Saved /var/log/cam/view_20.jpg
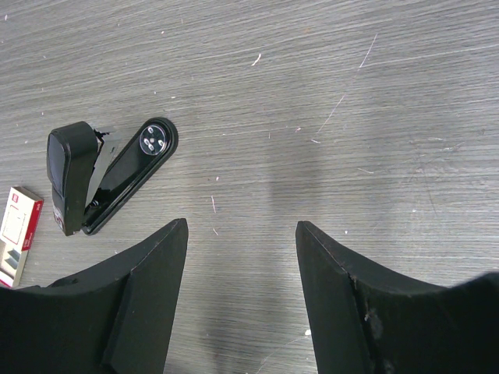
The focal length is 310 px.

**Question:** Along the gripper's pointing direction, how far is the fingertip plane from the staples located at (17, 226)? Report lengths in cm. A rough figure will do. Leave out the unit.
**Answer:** 12

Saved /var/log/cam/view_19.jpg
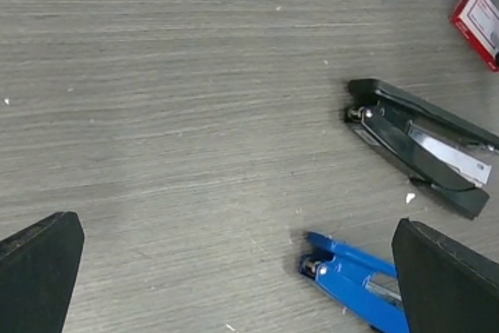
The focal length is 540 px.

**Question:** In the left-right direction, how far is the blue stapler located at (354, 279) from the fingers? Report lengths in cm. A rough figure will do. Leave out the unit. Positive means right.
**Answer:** +8

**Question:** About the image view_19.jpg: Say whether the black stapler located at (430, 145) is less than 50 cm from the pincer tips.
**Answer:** yes

